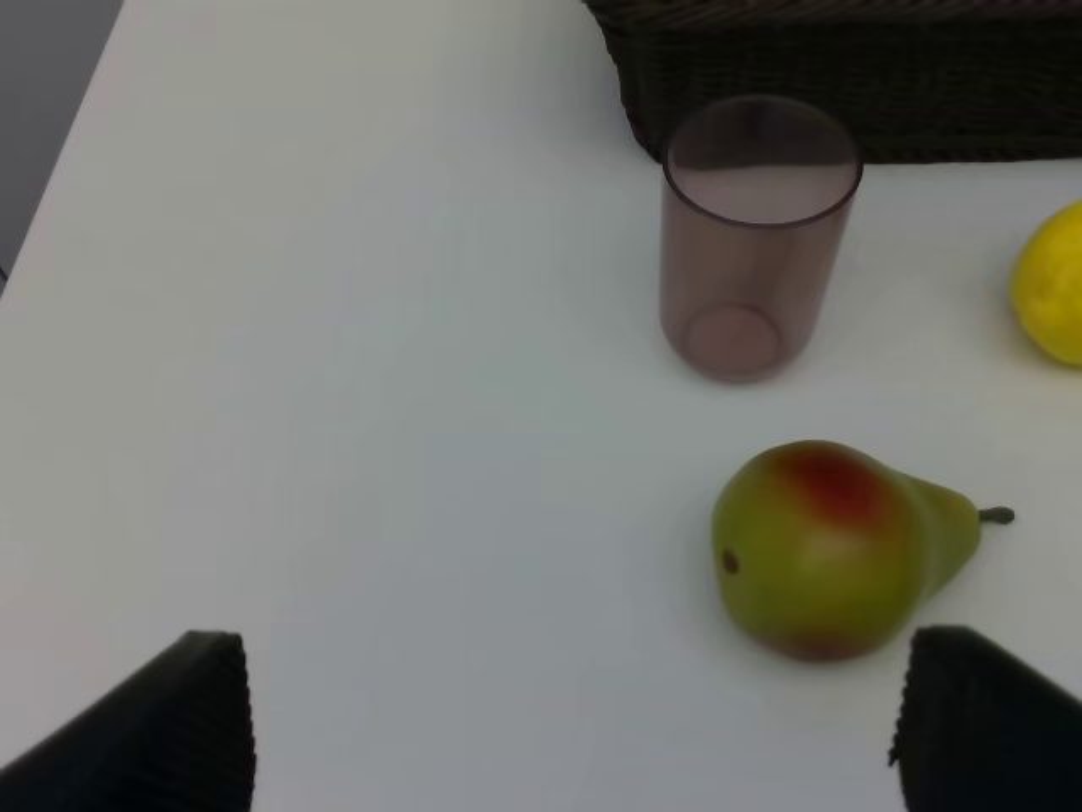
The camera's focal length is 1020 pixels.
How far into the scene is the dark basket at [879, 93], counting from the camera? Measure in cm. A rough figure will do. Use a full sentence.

In this image, the depth of the dark basket at [879, 93] is roughly 46 cm.

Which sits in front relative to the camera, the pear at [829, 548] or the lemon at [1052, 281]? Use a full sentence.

Comparing how far the pear at [829, 548] and the lemon at [1052, 281] are from the camera, the nearer is the pear.

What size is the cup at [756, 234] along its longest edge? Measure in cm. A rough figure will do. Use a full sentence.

The object referred to as the cup at [756, 234] is roughly 11 cm long.

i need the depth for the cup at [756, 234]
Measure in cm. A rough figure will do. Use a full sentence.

Relative to the camera, the cup at [756, 234] sits at a depth of 35 cm.

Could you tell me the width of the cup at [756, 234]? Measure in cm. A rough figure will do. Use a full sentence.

The width across the cup at [756, 234] works out to 7 cm.

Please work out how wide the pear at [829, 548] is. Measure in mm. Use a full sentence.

To grasp the pear at [829, 548], the gripper must open about 71 mm.

